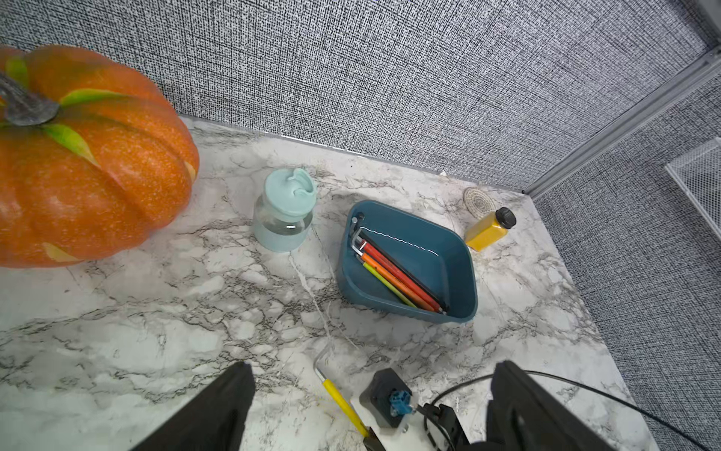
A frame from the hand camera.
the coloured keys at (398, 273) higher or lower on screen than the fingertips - higher
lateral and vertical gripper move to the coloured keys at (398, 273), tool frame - 53 mm right, 174 mm down
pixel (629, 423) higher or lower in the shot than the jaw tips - lower
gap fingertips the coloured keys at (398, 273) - 348 mm
